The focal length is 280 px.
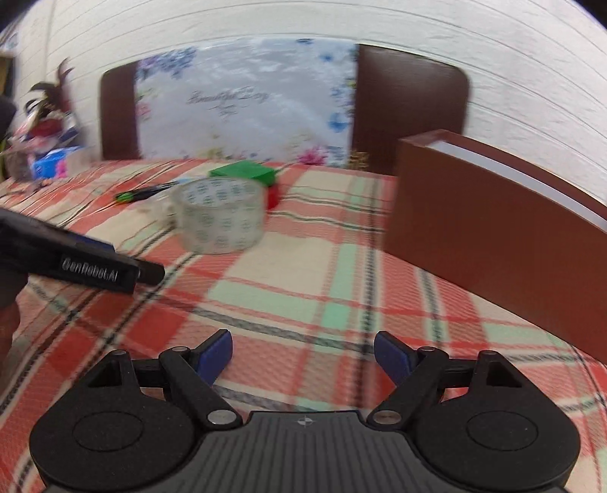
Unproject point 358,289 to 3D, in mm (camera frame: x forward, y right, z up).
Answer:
(207, 38, -17)

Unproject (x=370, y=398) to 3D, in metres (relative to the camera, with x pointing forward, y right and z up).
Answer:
(0.131, 0.033, -0.068)

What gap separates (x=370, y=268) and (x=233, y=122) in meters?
0.42

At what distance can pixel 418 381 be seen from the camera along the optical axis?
2.82 inches

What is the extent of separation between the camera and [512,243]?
170mm

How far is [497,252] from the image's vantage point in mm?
182

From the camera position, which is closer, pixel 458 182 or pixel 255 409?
pixel 255 409

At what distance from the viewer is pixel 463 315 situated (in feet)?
0.62

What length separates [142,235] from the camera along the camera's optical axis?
0.25 metres

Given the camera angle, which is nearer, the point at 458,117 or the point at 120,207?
the point at 120,207

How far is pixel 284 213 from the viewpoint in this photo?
0.31 meters

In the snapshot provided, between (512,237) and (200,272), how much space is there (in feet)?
0.79

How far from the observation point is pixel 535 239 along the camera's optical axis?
15.5 cm

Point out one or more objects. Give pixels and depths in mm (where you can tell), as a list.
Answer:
- clear tape roll (220, 216)
- green box (245, 173)
- brown box (493, 224): 175 mm
- flowered cover (243, 102): 453 mm

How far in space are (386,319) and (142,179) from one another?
0.42m

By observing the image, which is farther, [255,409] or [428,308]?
[428,308]

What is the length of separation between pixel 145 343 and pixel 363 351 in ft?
0.43

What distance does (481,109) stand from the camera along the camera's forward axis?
1.274 feet
